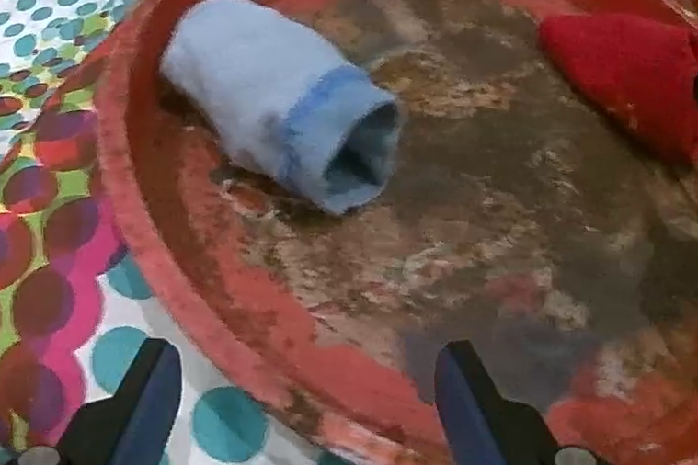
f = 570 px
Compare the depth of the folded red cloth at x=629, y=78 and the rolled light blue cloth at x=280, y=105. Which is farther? folded red cloth
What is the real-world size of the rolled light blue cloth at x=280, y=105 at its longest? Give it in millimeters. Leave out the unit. 99
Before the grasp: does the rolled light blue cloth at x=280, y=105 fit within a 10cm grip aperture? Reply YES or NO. YES.
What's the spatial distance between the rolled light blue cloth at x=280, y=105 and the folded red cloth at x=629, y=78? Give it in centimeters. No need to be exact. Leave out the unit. 17
